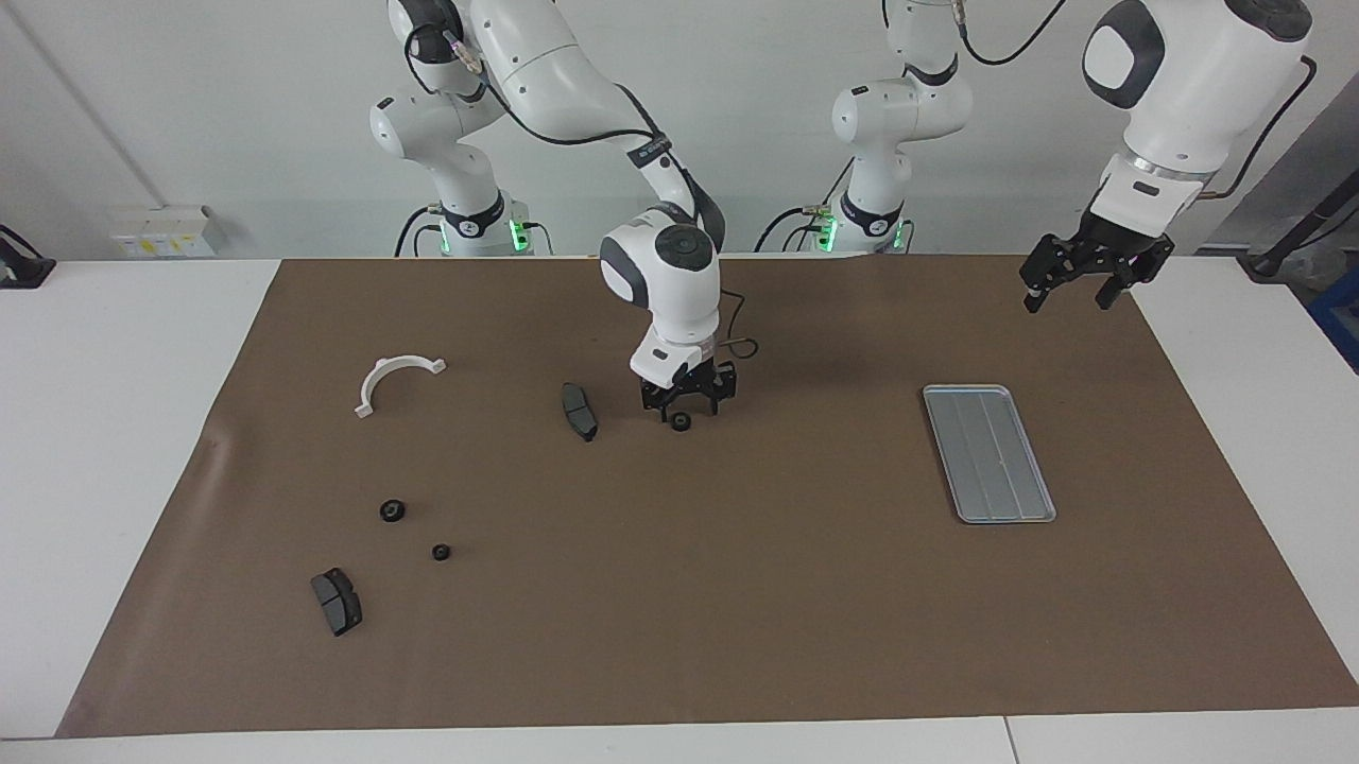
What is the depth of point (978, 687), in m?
0.807
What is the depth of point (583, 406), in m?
1.034
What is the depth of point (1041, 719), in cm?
79.1
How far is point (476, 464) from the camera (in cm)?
98.0
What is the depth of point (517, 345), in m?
1.113
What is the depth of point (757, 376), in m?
1.085
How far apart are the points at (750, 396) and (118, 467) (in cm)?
95.2
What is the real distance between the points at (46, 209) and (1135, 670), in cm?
269.5
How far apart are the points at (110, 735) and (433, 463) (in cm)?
46.9
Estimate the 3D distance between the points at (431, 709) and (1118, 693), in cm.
84.5
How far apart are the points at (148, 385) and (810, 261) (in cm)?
114.6
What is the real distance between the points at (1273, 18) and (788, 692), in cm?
79.8
